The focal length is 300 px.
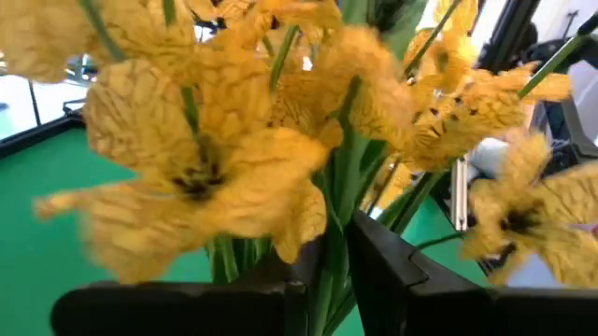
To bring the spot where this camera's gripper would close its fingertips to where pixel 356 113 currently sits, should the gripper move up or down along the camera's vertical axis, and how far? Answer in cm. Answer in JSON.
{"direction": "up", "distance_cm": 3.6}

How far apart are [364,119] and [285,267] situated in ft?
0.154

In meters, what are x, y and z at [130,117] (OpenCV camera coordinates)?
(-0.038, -0.012, 0.067)

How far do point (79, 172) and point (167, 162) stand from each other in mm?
503

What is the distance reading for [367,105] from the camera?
86mm

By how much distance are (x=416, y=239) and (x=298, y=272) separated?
441mm

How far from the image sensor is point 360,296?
0.086m

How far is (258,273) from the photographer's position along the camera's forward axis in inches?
2.55

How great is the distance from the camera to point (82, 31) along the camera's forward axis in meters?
0.073

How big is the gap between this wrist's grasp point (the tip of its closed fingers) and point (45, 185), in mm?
481

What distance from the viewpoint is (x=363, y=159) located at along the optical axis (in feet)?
0.312

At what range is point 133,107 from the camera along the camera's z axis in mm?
66

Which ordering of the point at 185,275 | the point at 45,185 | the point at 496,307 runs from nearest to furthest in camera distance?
the point at 496,307, the point at 185,275, the point at 45,185

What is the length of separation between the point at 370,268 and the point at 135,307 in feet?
0.173

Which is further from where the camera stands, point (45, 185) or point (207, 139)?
point (45, 185)

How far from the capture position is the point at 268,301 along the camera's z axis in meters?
0.039

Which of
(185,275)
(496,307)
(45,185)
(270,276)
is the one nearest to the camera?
(496,307)

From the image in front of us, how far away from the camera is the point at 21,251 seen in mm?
318

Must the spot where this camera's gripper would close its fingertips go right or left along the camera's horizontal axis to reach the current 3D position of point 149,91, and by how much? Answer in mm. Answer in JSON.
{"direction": "left", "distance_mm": 44}

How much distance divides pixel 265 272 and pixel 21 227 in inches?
16.73

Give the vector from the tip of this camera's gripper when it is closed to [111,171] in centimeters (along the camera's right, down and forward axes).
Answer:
(-31.7, -1.9, 37.4)

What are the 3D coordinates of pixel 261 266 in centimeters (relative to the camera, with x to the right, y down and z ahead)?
(-0.9, 2.1, 6.8)

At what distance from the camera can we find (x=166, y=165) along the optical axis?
0.070m

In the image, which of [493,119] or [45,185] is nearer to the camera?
[493,119]

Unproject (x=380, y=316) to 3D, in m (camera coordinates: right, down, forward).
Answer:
(0.017, 0.032, 0.066)

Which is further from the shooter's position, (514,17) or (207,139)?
(514,17)

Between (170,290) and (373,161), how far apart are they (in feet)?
0.240
